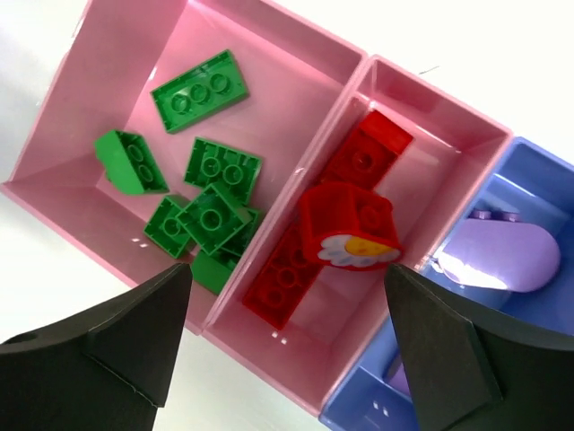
1. How far should the hand move laterally to line up with the wide pink bin seen at (134, 54)? Report lengths in cm. Answer in JSON. Count right as positive.
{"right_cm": -10.2}
2. Find the left/right offset of the narrow pink bin seen at (448, 144) relative to the tips of the gripper. Report lengths in cm. Answer in JSON. Use signs: + is right.
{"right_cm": 10.3}
3. Is the gripper going to be short of the narrow pink bin seen at (448, 144) even after moving 6 cm in the direction it points? Answer in JSON.
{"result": true}
4. From the fingertips, how far forward (along the gripper axis) is the wide pink bin seen at (134, 54)? Report lengths in cm. Answer in JSON.
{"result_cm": 15.7}
